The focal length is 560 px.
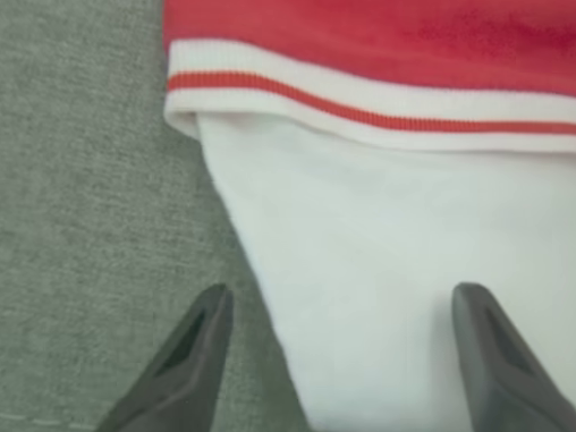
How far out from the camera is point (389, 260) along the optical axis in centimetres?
11.7

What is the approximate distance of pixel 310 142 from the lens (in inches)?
4.72

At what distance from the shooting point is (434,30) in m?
0.13

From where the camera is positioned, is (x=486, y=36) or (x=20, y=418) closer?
(x=20, y=418)

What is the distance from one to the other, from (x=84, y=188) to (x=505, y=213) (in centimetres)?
9.2

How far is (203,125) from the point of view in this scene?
119mm

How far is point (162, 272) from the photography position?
0.383 feet

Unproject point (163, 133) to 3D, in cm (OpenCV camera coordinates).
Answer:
(-2.6, -1.7, 12.1)

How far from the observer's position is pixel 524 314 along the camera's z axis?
0.12 m

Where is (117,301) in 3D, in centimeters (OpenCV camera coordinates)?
(-3.5, 1.8, 11.4)

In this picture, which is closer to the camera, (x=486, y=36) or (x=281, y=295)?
(x=281, y=295)

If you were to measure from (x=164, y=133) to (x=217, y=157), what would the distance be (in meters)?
0.01

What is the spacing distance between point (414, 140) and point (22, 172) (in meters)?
0.08

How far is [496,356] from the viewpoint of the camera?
8.0 centimetres

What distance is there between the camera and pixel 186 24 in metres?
0.12

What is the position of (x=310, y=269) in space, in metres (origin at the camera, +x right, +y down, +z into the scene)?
(0.005, 0.011, 0.116)

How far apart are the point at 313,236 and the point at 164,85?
4.5 cm

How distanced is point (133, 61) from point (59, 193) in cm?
3.3

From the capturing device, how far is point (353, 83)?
0.12m

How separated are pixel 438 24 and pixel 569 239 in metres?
0.06
